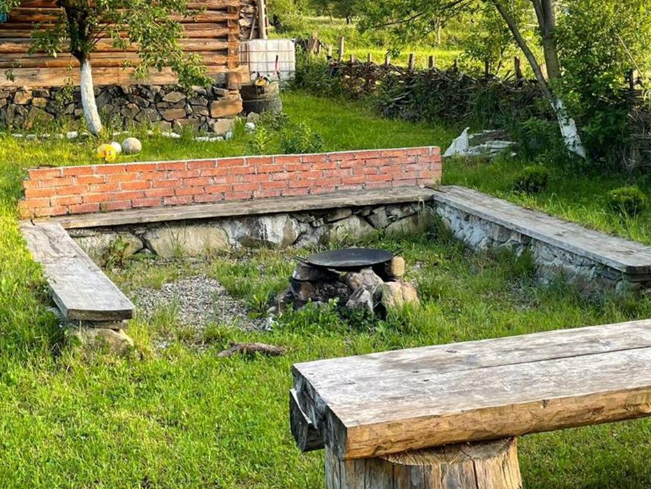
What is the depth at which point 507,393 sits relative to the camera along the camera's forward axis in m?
2.53

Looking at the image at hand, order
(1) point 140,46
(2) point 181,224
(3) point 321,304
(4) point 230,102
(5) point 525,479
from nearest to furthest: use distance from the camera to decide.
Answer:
(5) point 525,479 → (3) point 321,304 → (2) point 181,224 → (1) point 140,46 → (4) point 230,102

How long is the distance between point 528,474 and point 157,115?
10.2 metres

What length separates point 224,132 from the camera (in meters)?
12.8

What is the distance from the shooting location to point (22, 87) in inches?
483

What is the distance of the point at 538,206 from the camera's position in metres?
8.17

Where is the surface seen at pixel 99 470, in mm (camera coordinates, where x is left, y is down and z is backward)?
(953, 946, -3679)

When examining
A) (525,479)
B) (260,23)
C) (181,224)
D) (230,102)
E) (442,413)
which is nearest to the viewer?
(442,413)

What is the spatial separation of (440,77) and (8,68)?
7.06m

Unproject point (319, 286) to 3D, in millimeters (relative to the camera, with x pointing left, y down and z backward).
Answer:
(46, 305, -6310)

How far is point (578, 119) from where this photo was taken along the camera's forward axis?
9620mm

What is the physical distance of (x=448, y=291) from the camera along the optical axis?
644 cm

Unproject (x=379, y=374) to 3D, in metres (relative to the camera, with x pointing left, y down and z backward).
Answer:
(-0.17, 0.41, -2.74)

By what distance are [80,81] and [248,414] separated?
846 cm

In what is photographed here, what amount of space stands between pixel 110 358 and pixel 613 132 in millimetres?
6300

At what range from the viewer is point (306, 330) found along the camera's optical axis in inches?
218

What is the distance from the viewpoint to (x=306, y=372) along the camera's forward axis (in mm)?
2785

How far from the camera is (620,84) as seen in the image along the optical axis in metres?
8.87

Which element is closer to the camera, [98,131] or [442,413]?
[442,413]

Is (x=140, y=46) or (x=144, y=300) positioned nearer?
(x=144, y=300)

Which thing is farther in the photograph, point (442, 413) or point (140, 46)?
point (140, 46)

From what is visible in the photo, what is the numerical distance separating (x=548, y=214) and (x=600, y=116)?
6.51ft

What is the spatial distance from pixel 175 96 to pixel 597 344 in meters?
10.7
